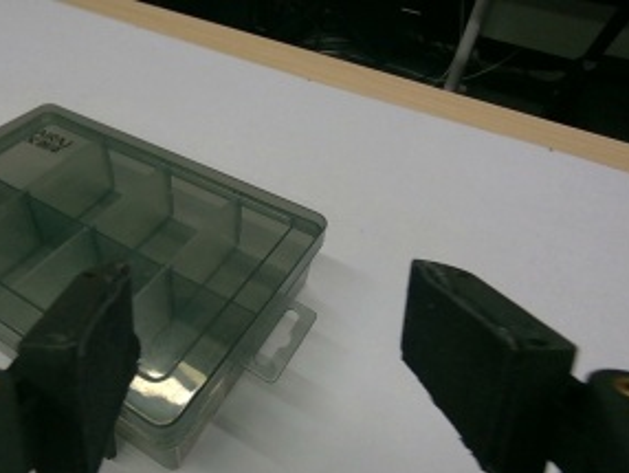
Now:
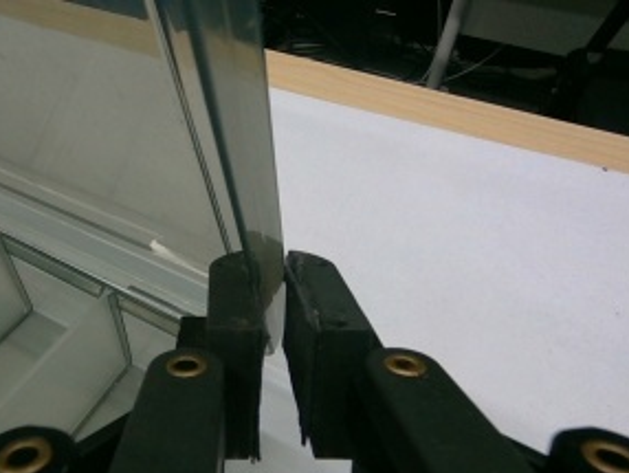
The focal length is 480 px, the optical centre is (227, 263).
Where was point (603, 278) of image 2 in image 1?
[534, 217]
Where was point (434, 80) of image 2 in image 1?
[453, 79]
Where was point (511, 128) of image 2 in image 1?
[494, 121]
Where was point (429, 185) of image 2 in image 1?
[427, 156]
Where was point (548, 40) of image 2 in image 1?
[563, 45]
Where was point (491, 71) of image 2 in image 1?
[509, 72]
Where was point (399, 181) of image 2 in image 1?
[406, 152]
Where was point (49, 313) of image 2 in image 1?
[182, 219]
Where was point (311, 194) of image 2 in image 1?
[345, 158]
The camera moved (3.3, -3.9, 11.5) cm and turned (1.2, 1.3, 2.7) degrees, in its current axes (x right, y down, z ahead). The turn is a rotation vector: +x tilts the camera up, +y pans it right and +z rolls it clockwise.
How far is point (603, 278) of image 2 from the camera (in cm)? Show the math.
In image 1: (534, 217)
Lens distortion: small
Corrected for the turn = (534, 217) rotated by (-1.2, -1.3, -2.7) degrees = (516, 214)
Parallax in x = 516 − 603 = -87 px
Pixels from centre = 516 − 227 = 289 px
Depth = (focal length × move right − pixels from centre × move ahead) / parallax = (480 × 3.3 − 289 × 11.5) / (-87) = (1584 − 3323.5) / (-87) = -1739.5 / (-87) = 20.0 cm
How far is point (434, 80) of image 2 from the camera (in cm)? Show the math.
In image 1: (453, 79)
Lens distortion: small
Corrected for the turn = (453, 79) rotated by (-1.2, -1.3, -2.7) degrees = (430, 82)
Parallax in x = 430 − 434 = -4 px, too small to triangulate
Depth ≈ 142.5 cm
